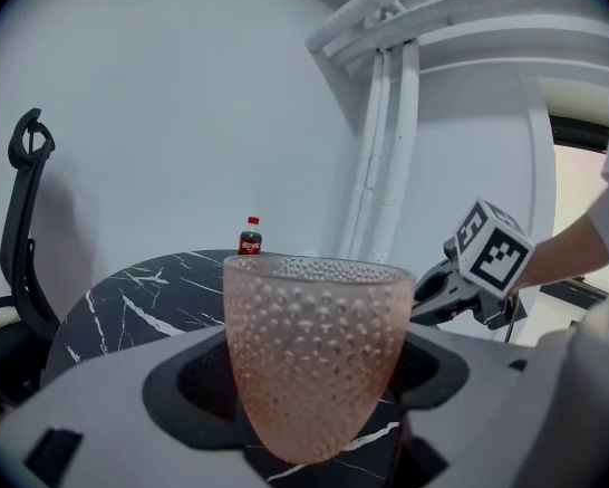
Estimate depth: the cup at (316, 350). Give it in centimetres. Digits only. 6.2
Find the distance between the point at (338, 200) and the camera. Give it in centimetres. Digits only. 111.8
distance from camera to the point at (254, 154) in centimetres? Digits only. 76.5
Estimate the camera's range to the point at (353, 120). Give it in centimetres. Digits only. 101.9
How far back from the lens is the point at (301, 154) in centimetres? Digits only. 89.7
